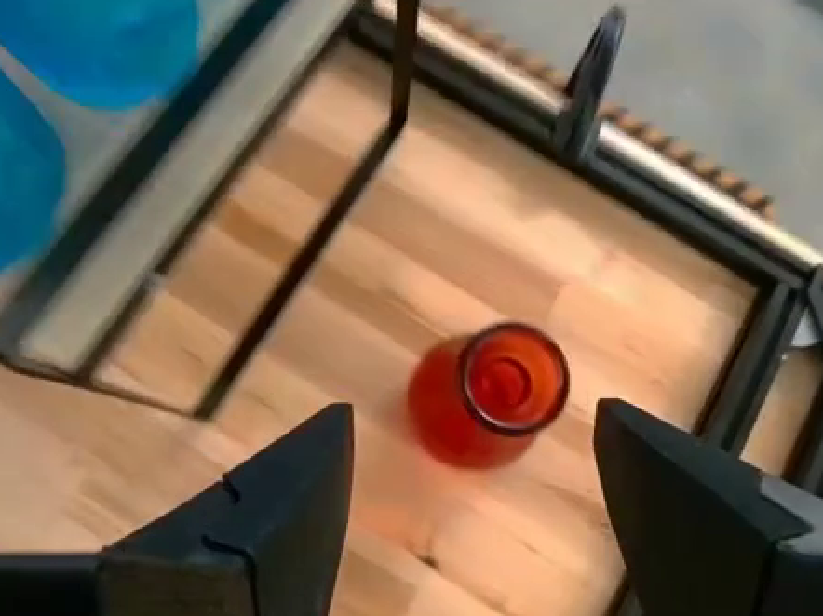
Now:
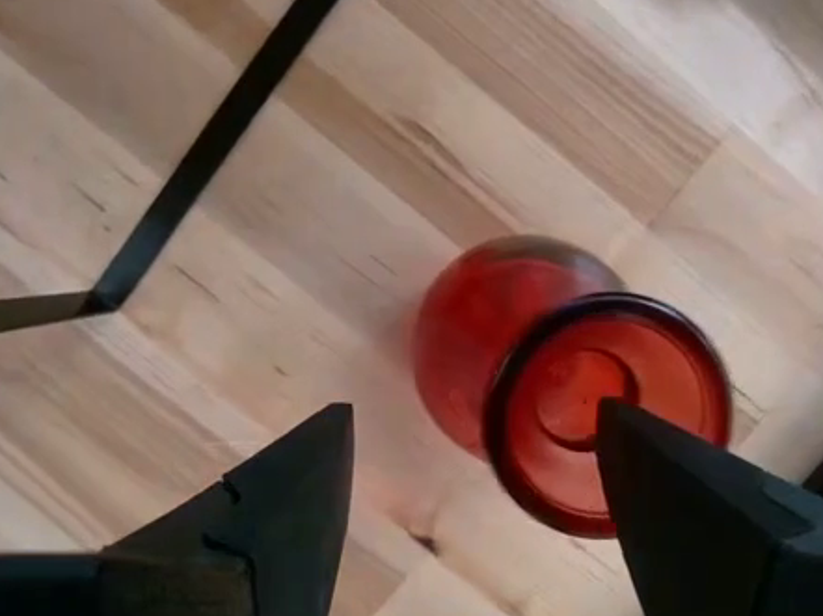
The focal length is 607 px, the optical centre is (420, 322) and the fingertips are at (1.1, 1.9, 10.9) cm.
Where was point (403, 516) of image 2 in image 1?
[408, 542]
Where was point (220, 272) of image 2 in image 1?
[276, 392]
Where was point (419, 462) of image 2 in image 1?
[416, 499]
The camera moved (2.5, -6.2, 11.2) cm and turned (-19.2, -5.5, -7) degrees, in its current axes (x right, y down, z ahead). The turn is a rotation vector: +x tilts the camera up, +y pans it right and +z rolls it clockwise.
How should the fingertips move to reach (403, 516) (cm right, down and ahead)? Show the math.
Match in image 1: (408, 542)
Lens distortion: small
Without the rotation = (408, 542) rotated by (19.2, 5.5, 7) degrees = (453, 331)
Parallax in y = 331 - 516 = -185 px
Pixels from centre = 331 - 322 = 9 px
Depth = (focal length * move down - pixels from centre * move ahead) / parallax = (607 * (-6.2) - 9 * 11.2) / (-185) = (-3763.4 - 100.8) / (-185) = -3864.2 / (-185) = 20.9 cm
Right of the camera = (x - centre x) * depth / focal length = (403 - 420) * 20.9 / 607 = -0.6 cm
Down from the camera = (y - centre y) * depth / focal length = (516 - 322) * 20.9 / 607 = 6.7 cm
From the fingertips = (right, down, depth) - fingertips = (-0.6, 6.7, 20.9) - (1.1, 1.9, 10.9) = (-1.7, 4.8, 10.0) cm
Between the fingers? no
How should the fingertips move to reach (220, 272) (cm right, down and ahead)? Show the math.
Match in image 1: (276, 392)
Lens distortion: small
Without the rotation = (276, 392) rotated by (19.2, 5.5, 7) degrees = (339, 172)
Parallax in x = 339 - 220 = 119 px
Pixels from centre = 339 - 420 = -81 px
Depth = (focal length * move right - pixels from centre * move ahead) / parallax = (607 * 2.5 - (-81) * 11.2) / 119 = (1517.5 - (-907.2)) / 119 = 2424.7 / 119 = 20.4 cm
Right of the camera = (x - centre x) * depth / focal length = (220 - 420) * 20.4 / 607 = -6.7 cm
Down from the camera = (y - centre y) * depth / focal length = (272 - 322) * 20.4 / 607 = -1.7 cm
From the fingertips = (right, down, depth) - fingertips = (-6.7, -1.7, 20.4) - (1.1, 1.9, 10.9) = (-7.8, -3.6, 9.5) cm
Between the fingers? no
